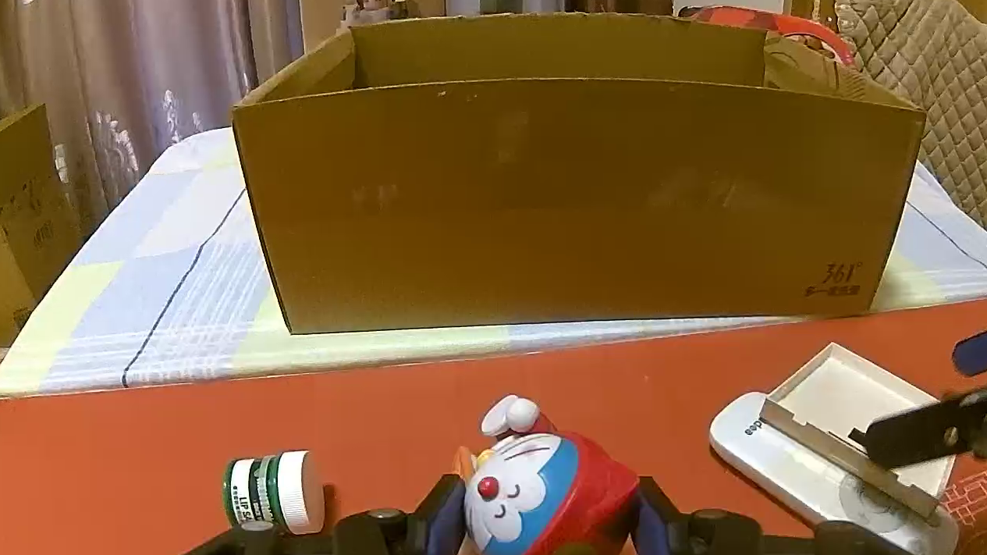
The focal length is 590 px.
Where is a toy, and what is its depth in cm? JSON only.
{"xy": [549, 503], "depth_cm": 13.2}
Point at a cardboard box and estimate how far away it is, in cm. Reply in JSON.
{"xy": [566, 165], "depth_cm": 24.4}
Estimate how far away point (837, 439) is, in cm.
20.9
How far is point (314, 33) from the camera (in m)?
0.43
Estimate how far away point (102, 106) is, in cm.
112.7
